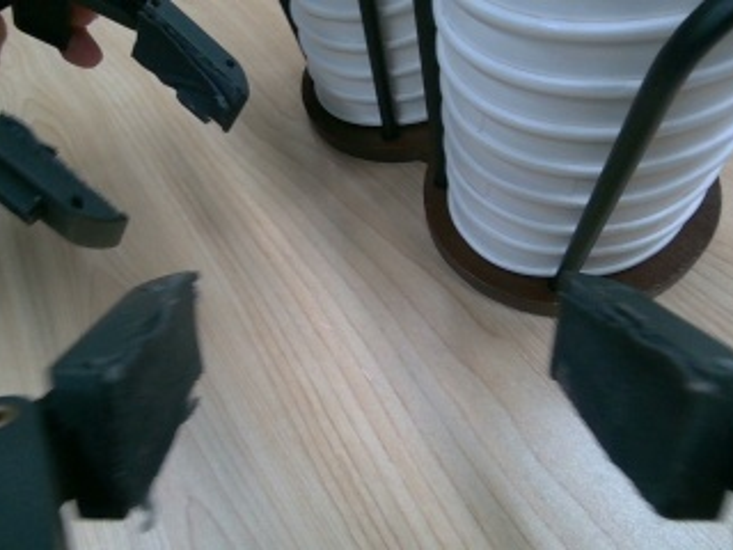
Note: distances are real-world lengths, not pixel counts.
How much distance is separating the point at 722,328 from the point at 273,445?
0.163 m

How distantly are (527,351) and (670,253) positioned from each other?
0.193ft

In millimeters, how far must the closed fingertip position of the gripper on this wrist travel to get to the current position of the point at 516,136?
60

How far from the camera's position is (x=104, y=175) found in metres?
0.275

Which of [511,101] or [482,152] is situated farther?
[482,152]

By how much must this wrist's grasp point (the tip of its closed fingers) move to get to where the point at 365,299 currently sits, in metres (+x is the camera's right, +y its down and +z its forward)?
(-0.002, 0.003, 0.094)

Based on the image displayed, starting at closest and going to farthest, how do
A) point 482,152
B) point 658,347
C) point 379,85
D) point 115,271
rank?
1. point 658,347
2. point 482,152
3. point 379,85
4. point 115,271

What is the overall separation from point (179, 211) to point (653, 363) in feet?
0.751

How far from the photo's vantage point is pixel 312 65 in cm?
22.3

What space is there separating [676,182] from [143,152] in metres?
0.257

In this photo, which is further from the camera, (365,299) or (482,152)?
(365,299)

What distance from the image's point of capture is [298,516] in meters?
0.172

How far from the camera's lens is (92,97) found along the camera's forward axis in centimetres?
31.4

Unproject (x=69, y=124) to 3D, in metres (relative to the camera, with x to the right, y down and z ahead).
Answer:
(-0.189, -0.096, 0.304)

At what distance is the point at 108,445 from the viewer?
0.203ft

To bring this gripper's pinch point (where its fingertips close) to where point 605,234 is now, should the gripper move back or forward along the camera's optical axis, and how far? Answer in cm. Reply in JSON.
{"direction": "forward", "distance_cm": 4.3}

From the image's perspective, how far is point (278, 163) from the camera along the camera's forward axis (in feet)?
0.828

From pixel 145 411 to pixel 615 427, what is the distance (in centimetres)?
7.1

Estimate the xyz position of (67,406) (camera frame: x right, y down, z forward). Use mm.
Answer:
(-38, 17, 61)

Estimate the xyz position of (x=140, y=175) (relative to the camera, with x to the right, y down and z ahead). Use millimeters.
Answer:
(-126, -56, 269)

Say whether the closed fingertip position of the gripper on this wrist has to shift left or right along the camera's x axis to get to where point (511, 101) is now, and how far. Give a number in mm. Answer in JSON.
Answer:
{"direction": "right", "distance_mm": 34}

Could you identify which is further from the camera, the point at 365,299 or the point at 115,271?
the point at 115,271

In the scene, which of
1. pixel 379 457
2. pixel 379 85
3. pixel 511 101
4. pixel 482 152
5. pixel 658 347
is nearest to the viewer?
pixel 658 347

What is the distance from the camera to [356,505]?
0.170 meters

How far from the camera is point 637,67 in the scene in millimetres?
105

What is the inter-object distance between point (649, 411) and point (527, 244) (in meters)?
0.102

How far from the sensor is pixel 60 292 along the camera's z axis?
0.240 m
